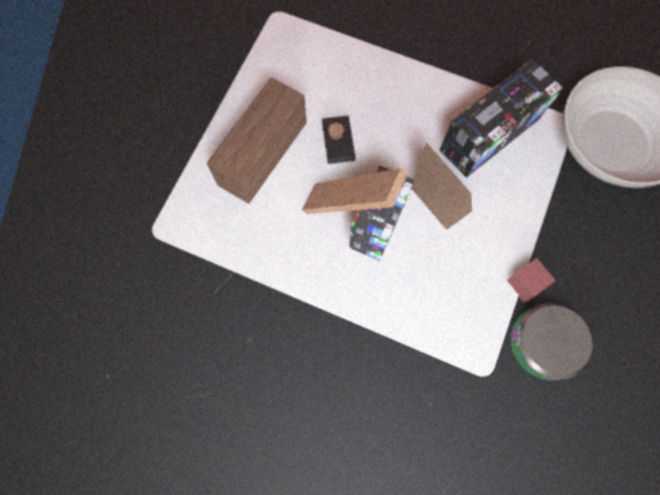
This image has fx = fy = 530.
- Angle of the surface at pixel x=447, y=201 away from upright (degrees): 0
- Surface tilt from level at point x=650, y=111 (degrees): 38
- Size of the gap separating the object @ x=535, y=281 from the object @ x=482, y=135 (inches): 5
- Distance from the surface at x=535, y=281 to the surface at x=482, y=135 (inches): 7
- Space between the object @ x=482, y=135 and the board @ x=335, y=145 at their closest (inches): 4
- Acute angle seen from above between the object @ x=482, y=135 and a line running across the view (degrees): 39
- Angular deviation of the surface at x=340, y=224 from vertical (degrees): 90
